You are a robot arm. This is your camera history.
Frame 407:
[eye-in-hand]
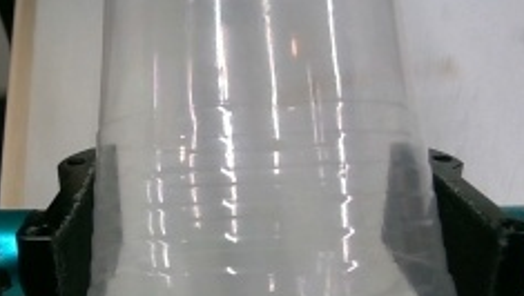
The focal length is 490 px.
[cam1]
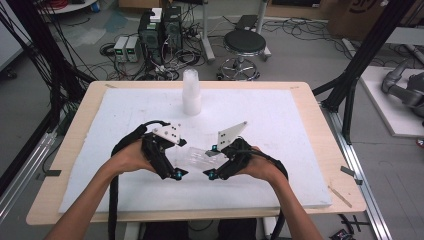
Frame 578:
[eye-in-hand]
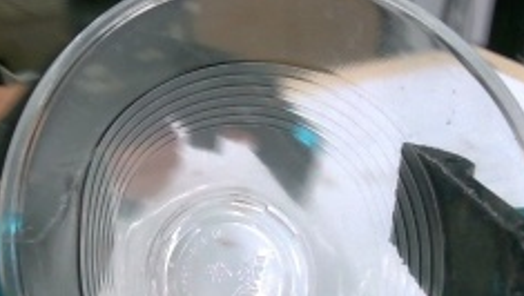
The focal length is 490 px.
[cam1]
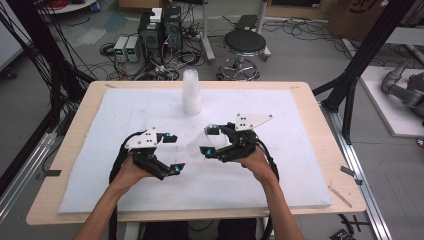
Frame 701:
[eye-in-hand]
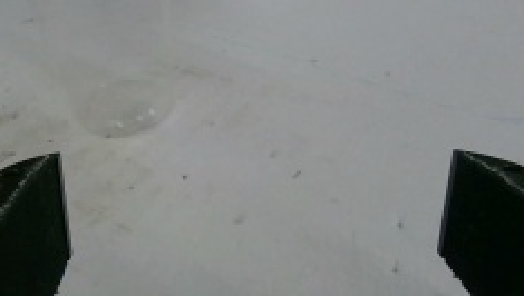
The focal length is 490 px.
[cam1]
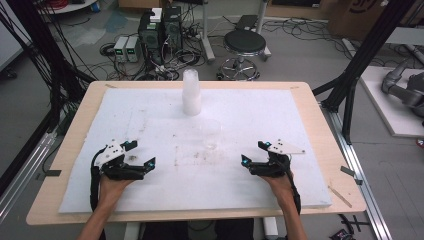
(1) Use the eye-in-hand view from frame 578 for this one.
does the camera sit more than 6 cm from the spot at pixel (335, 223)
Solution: yes
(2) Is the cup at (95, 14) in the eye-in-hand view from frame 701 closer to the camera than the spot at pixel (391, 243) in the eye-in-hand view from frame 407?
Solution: no
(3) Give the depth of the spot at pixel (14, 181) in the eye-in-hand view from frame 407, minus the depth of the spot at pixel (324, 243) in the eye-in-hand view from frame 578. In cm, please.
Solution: 8.0 cm
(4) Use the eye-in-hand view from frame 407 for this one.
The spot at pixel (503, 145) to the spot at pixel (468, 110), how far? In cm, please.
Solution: 2.2 cm
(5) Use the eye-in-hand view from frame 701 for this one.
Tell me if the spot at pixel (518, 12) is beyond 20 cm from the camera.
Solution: yes
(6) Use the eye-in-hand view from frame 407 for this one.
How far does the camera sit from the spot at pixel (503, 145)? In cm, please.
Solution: 23.1 cm
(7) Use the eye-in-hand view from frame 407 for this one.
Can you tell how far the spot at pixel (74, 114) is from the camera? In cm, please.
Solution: 22.4 cm
